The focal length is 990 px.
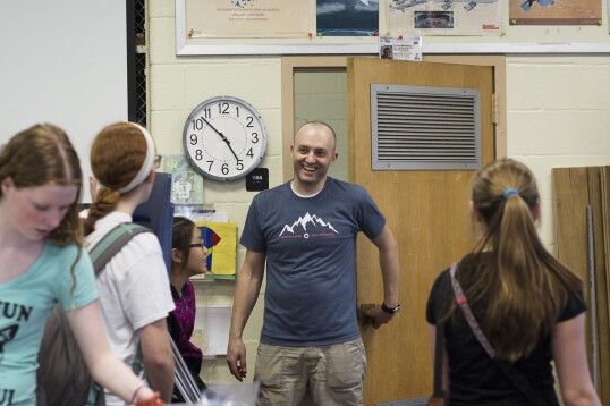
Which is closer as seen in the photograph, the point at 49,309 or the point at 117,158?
the point at 49,309

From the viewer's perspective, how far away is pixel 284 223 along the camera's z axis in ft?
12.1

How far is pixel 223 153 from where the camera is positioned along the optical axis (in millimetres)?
4118

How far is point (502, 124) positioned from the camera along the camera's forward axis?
4293 mm

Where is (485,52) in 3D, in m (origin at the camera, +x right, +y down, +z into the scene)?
(0.77, -0.64, 4.29)

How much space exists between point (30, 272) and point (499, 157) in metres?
2.77

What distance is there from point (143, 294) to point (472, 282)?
717 mm

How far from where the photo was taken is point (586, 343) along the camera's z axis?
13.5 ft

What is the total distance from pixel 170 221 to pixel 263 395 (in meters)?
1.27

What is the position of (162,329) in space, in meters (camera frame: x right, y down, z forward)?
(-0.32, 0.28, 2.21)

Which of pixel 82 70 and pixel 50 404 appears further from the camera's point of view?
pixel 82 70

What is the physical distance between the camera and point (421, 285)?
3.97 meters

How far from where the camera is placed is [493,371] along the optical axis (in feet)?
6.59

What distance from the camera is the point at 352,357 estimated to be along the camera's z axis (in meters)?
3.64

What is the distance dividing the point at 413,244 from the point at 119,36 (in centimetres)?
146

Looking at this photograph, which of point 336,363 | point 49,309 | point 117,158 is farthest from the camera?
point 336,363

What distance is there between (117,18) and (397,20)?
45.9 inches

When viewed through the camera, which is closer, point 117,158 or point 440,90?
point 117,158

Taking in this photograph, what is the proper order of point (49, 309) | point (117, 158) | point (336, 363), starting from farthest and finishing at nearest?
point (336, 363) > point (117, 158) > point (49, 309)

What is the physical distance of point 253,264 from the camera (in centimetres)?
381

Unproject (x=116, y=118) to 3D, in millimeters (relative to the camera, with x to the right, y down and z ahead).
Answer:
(-770, -344, 4054)

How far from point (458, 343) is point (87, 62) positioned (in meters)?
2.49

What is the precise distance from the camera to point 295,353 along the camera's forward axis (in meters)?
3.64
